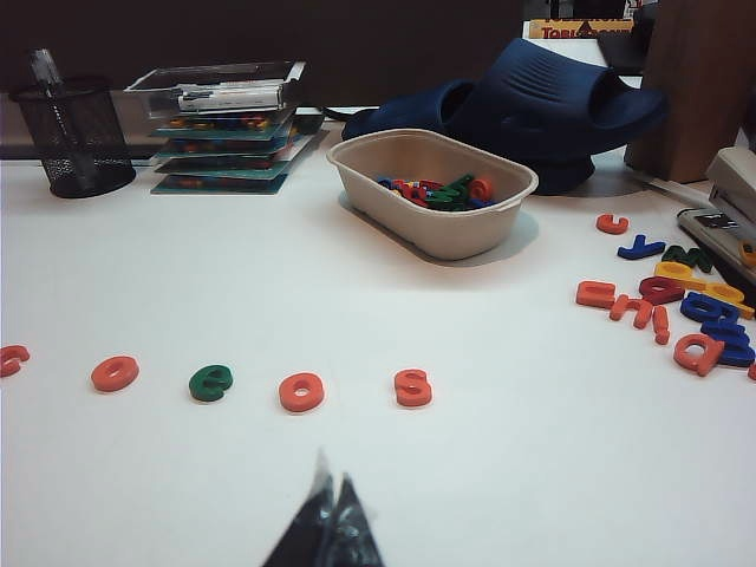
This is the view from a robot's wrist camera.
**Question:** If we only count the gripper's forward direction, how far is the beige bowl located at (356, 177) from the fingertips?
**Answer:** 351 millimetres

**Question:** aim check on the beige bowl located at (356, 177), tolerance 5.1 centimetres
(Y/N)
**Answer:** N

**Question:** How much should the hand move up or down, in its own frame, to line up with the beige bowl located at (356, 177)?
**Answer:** 73 millimetres down

